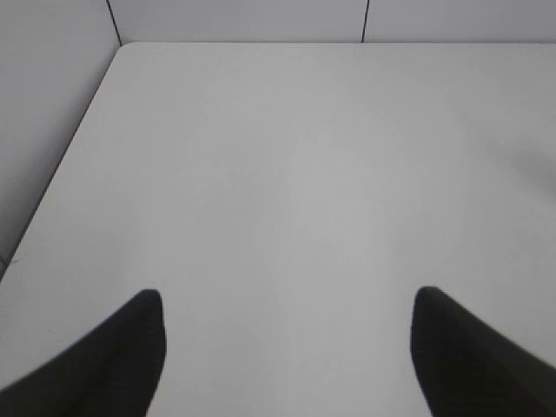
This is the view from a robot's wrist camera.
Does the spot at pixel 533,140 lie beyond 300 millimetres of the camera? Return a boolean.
true
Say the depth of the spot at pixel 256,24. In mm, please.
Depth: 675 millimetres.
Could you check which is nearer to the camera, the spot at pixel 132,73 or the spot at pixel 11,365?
The closer one is the spot at pixel 11,365.
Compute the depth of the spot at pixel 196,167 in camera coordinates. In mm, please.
501 millimetres or so.
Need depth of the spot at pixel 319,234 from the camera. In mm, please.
Somewhere near 432 millimetres.
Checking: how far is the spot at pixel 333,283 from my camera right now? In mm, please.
Roughly 393 millimetres from the viewpoint.
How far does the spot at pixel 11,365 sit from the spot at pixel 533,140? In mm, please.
Estimated: 589 millimetres.
